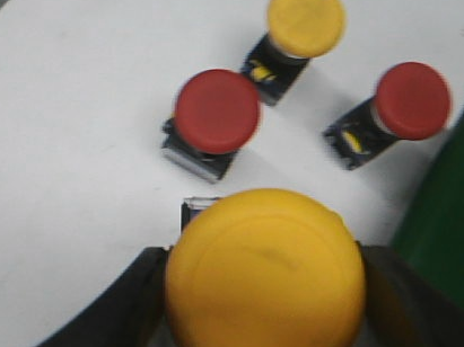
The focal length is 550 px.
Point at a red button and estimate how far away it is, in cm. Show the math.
Pixel: (217, 116)
Edges: (198, 149), (236, 73)
Size in the image = sqrt((236 - 198)**2 + (149 - 73)**2) = 85 px
True size ~ 3.8 cm
Distance from the camera = focal length * true size / size in the image = 550 * 3.8 / 85 = 24.6 cm
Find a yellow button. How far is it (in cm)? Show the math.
Pixel: (266, 283)
Edges: (166, 292), (364, 292)
Size in the image = 364 - 166 = 198 px
True size ~ 3.8 cm
Distance from the camera = focal length * true size / size in the image = 550 * 3.8 / 198 = 10.6 cm
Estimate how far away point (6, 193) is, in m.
0.287
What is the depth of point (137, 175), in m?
0.303
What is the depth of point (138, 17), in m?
0.322
